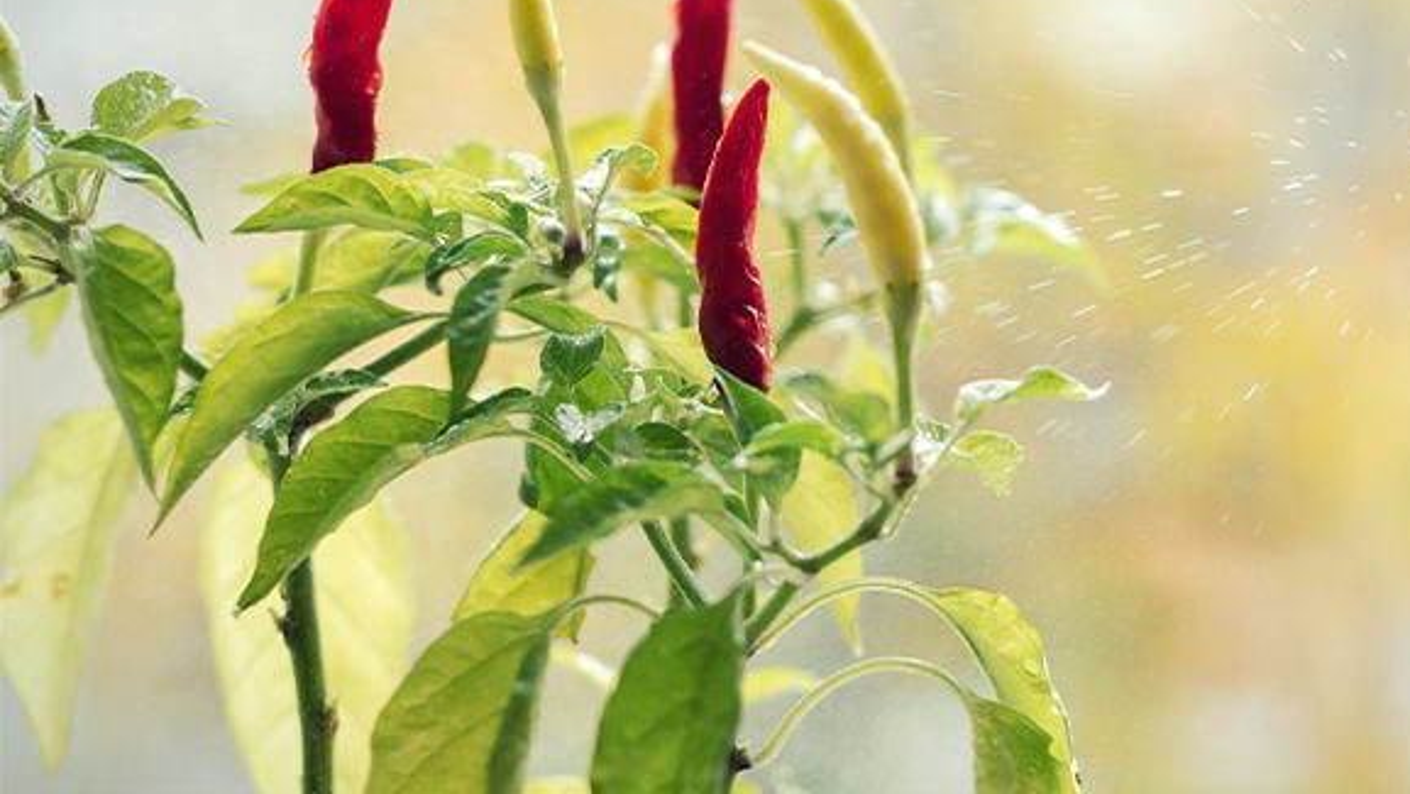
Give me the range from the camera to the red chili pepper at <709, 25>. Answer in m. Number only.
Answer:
0.608
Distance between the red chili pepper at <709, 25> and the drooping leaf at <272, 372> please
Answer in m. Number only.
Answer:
0.122
